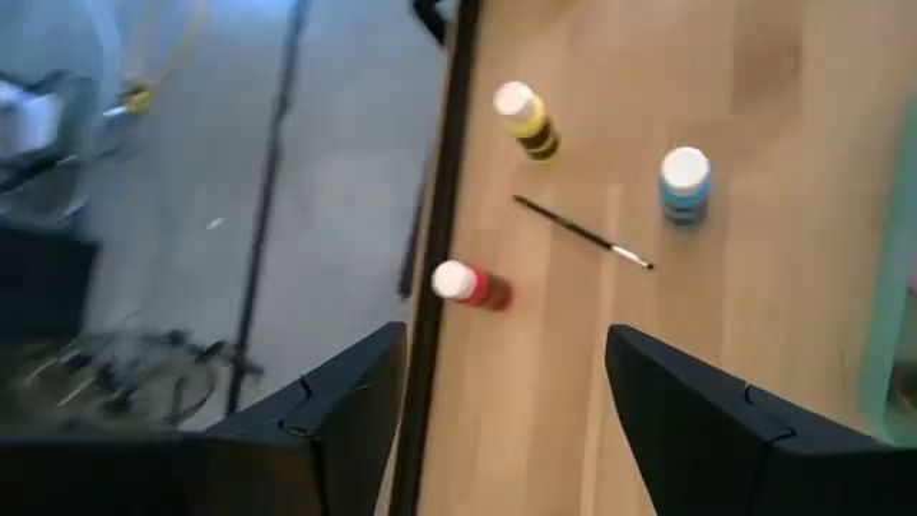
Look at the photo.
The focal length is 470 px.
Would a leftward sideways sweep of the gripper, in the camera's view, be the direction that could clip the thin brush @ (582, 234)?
No
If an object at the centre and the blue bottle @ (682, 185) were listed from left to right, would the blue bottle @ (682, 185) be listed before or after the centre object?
After
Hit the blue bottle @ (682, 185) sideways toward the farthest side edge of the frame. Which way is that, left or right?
Left
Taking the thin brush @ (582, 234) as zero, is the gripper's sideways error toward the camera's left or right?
Left
